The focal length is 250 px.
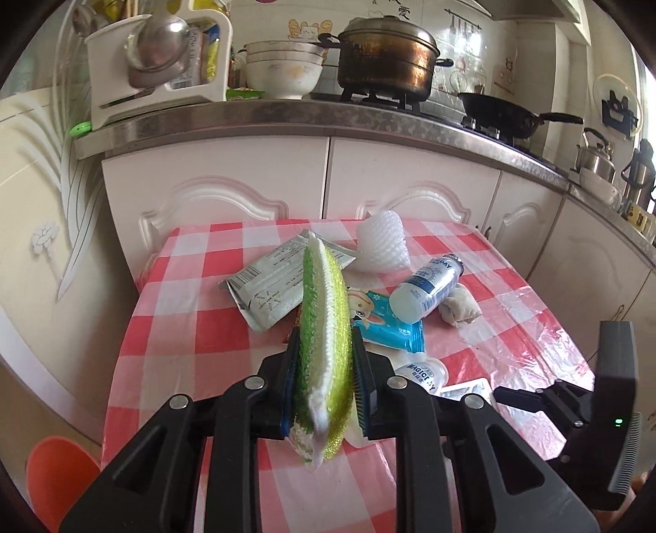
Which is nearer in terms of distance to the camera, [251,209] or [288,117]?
[288,117]

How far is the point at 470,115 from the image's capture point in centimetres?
62.3

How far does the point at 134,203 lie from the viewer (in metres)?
0.328

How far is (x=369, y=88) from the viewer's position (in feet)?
1.565

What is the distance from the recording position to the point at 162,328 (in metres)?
0.217

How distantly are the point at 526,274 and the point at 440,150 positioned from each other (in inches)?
26.95

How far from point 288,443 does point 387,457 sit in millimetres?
76

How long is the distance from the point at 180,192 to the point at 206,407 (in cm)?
38.3

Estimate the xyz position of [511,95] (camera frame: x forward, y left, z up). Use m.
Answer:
(0.774, -0.914, 0.884)

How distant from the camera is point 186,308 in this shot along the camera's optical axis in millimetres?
244

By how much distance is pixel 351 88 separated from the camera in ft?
1.649

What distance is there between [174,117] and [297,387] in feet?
1.225

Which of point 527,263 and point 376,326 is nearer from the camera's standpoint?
point 376,326

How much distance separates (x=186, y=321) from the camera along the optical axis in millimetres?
231

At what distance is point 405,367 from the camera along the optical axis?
0.593ft

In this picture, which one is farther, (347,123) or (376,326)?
(347,123)

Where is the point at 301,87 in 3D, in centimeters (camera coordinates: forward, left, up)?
(31.3, 4.3, 28.5)
